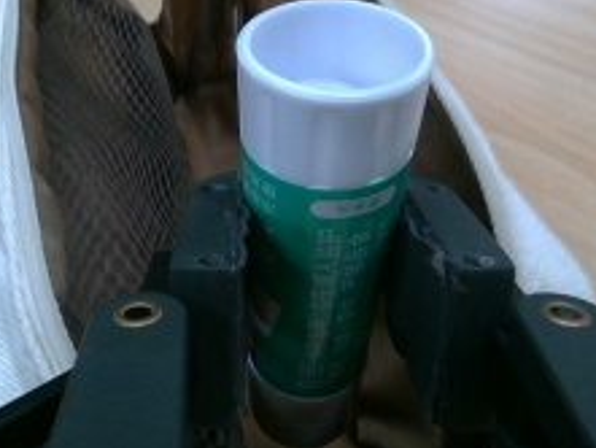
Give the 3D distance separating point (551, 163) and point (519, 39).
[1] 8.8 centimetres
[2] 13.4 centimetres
1
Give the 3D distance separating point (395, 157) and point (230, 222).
2.5 centimetres
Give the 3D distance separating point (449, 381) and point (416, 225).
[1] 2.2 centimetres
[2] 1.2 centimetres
1
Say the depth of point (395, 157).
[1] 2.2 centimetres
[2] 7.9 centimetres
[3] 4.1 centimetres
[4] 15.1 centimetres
2
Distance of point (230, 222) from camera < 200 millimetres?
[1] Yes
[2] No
1
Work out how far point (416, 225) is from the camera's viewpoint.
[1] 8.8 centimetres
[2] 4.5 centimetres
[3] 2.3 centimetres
1
